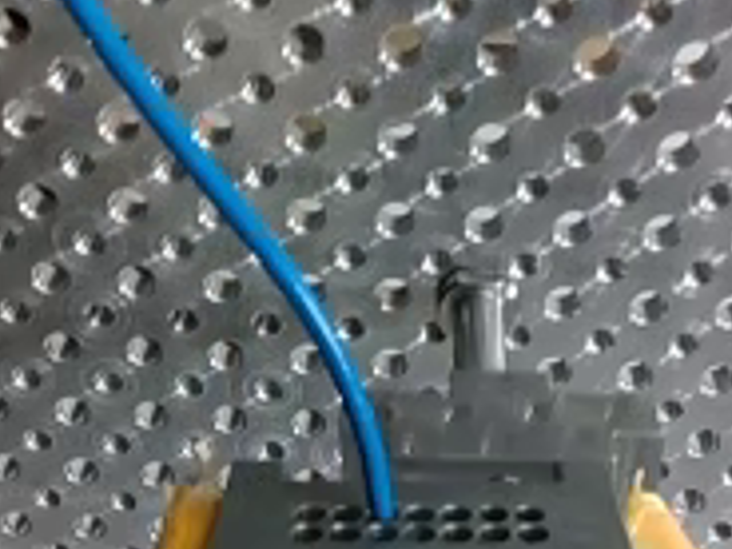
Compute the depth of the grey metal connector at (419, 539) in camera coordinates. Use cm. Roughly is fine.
12 cm.
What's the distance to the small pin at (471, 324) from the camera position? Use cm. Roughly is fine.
27 cm.
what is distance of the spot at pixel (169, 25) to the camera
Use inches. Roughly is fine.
10 in.
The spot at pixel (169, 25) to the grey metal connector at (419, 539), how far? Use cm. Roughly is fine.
16 cm.
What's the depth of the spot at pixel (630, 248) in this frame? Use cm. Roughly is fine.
27 cm.
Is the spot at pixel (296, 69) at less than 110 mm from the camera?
No.
